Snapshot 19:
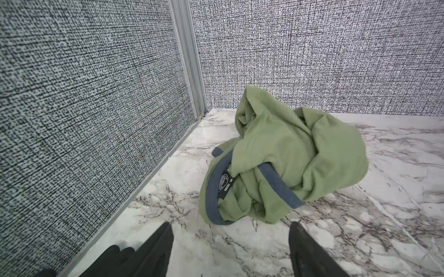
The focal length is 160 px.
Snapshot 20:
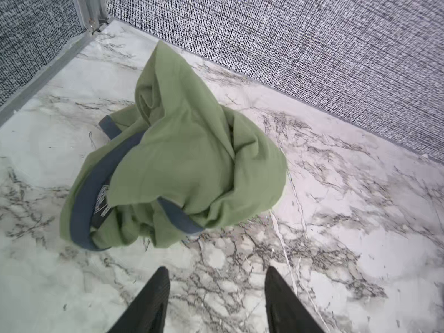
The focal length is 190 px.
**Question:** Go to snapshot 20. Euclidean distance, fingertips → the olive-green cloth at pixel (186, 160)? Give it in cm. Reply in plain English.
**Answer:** Roughly 8.6 cm.

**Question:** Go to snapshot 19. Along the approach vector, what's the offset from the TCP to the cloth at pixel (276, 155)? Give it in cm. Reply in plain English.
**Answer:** 9.2 cm.

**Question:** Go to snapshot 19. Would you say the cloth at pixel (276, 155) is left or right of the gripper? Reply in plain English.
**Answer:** I'm going with right.

